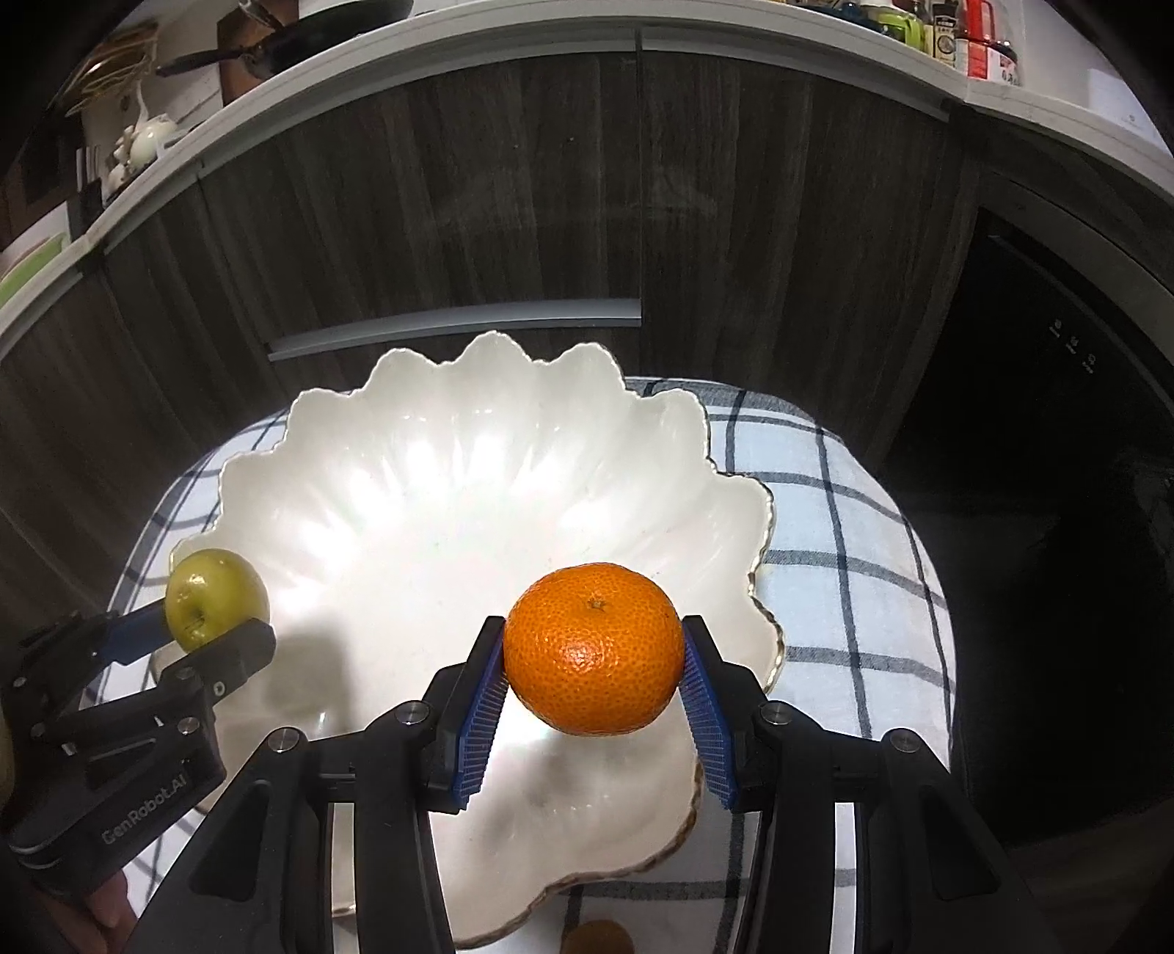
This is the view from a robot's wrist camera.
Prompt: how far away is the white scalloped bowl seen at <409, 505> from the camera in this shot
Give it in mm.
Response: Seen from the camera, the white scalloped bowl seen at <409, 505> lies at a depth of 251 mm.

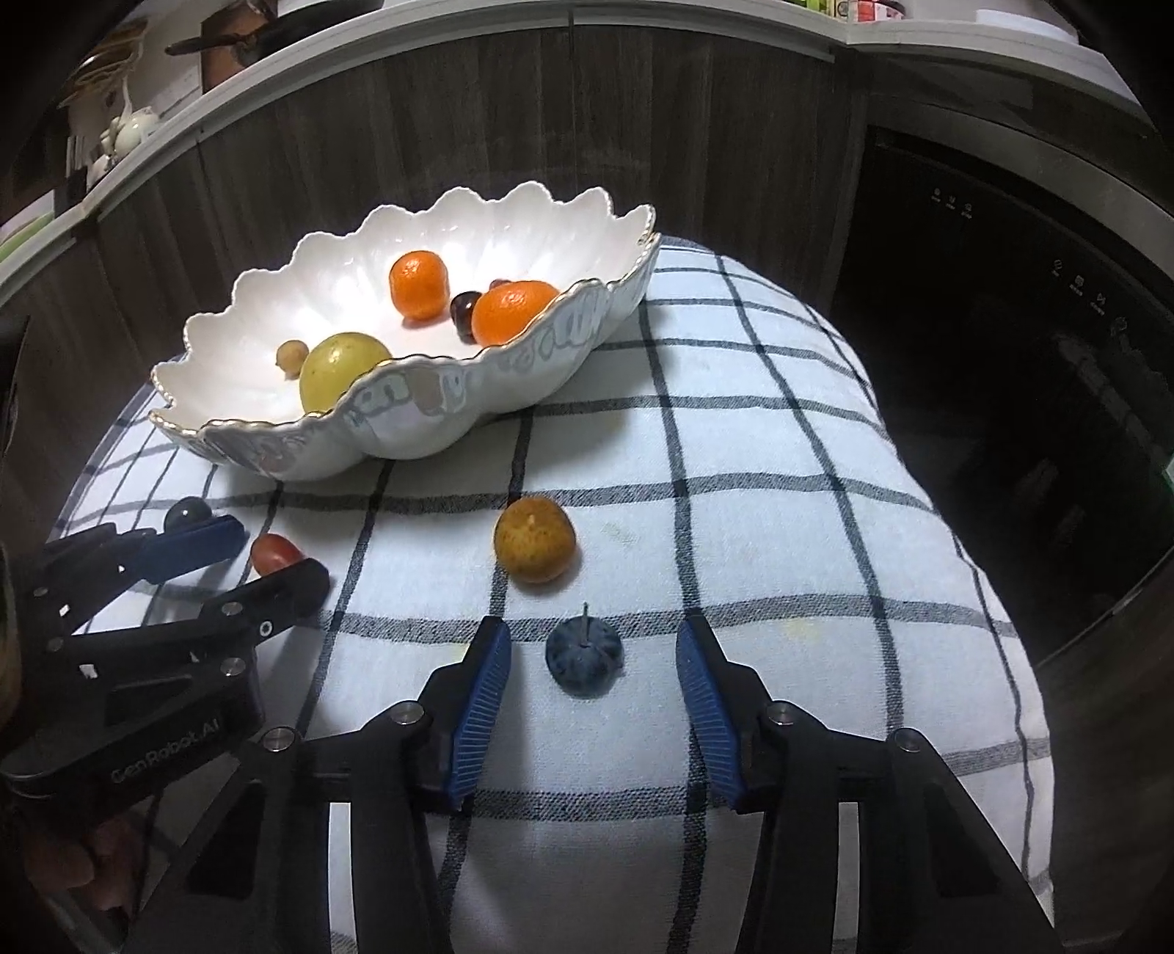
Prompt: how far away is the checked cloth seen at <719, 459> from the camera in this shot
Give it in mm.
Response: Seen from the camera, the checked cloth seen at <719, 459> lies at a depth of 173 mm.

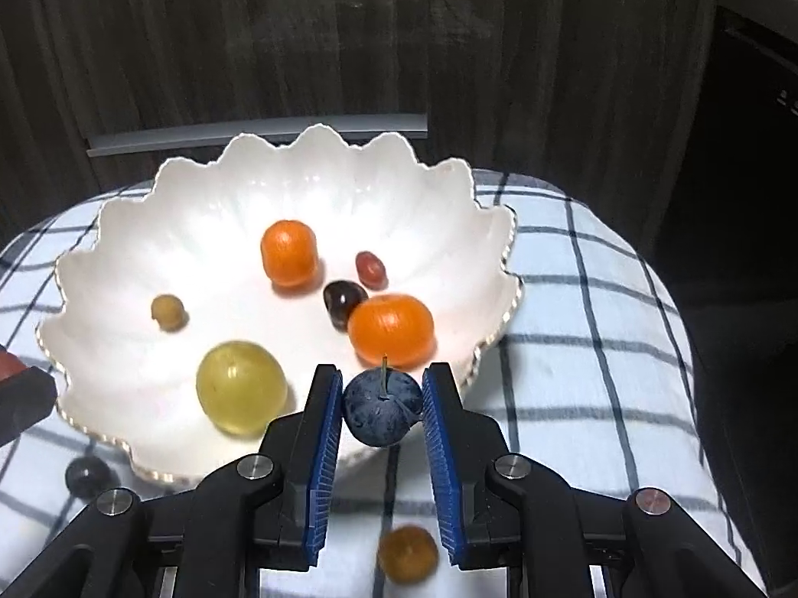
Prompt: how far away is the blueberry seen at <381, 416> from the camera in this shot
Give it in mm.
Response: Seen from the camera, the blueberry seen at <381, 416> lies at a depth of 110 mm.

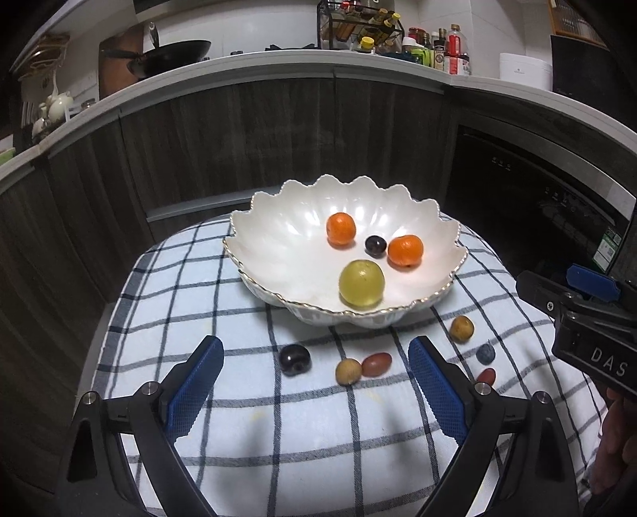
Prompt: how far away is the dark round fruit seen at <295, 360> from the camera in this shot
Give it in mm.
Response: Seen from the camera, the dark round fruit seen at <295, 360> lies at a depth of 195 mm.

